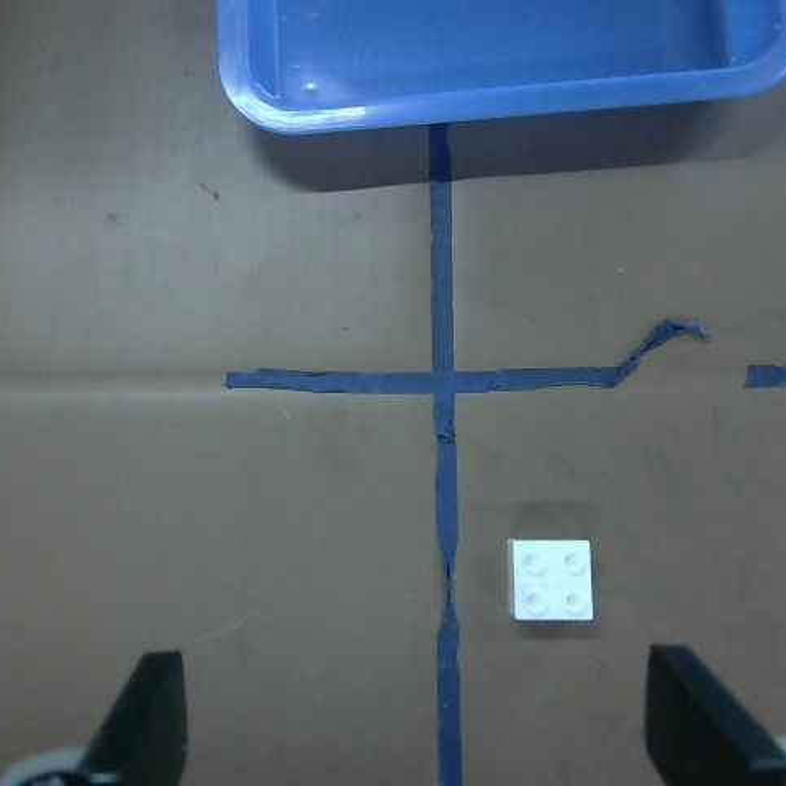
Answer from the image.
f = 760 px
Looking at this image, would you say the block @ (551, 572) sits more than 400 mm from the gripper's fingertips in a direct line? Format: JSON

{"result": false}

Moving the block @ (551, 572) toward the shallow glossy blue plastic tray @ (307, 64): is that a move to the left or to the right in this view? Format: JSON

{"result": "left"}

Which vertical direction in the image is the shallow glossy blue plastic tray @ (307, 64) from the block @ (551, 572)? Answer up or down. Format: JSON

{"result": "up"}

